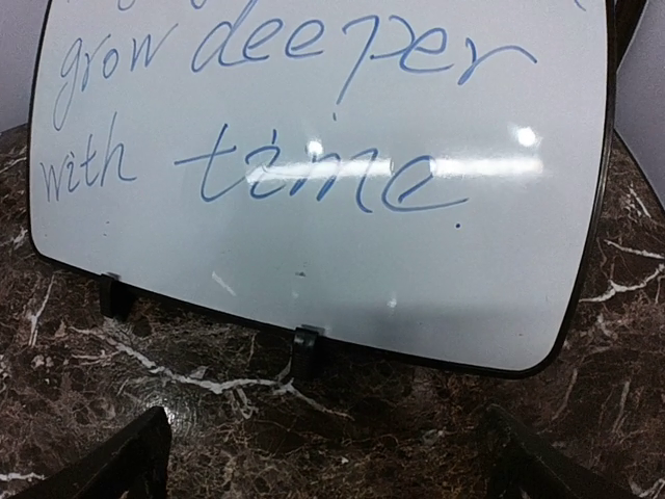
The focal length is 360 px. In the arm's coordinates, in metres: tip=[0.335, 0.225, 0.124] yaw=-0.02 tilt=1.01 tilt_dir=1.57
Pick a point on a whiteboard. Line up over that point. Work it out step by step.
Whiteboard: pixel (370, 172)
Going straight down, the gripper lands at: (333, 442)
Gap right in the image ≈ 0.023 m
Gap up in the image ≈ 0.118 m
Image right, in the arm's axes = (cos(yaw), sin(yaw)) = (cos(-0.02), sin(-0.02)) = (1.000, -0.020)
Image up, in the arm's axes = (-sin(yaw), cos(yaw)) = (0.020, 1.000)
Move = gap right × image right + gap up × image up = 0.023 × (1.000, -0.020) + 0.118 × (0.020, 1.000) = (0.025, 0.118) m
Target = tip + move = (0.335, 0.225) + (0.025, 0.118) = (0.360, 0.343) m
Distance to move = √(0.025² + 0.118²) = 0.121 m
Lined up to begin with (within 0.02 m)? 0.121 ≥ 0.02, so no
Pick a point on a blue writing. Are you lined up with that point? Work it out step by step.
Blue writing: pixel (289, 49)
Going straight down, the gripper lands at: (333, 442)
Gap right in the image ≈ -0.015 m
Gap up in the image ≈ 0.172 m
Image right, in the arm's axes = (cos(yaw), sin(yaw)) = (cos(-0.02), sin(-0.02)) = (1.000, -0.020)
Image up, in the arm's axes = (-sin(yaw), cos(yaw)) = (0.020, 1.000)
Move = gap right × image right + gap up × image up = -0.015 × (1.000, -0.020) + 0.172 × (0.020, 1.000) = (-0.012, 0.172) m
Target = tip + move = (0.335, 0.225) + (-0.012, 0.172) = (0.323, 0.397) m
Distance to move = √((-0.012)² + 0.172²) = 0.172 m
Lined up (within 0.02 m)? 0.172 ≥ 0.02, so no
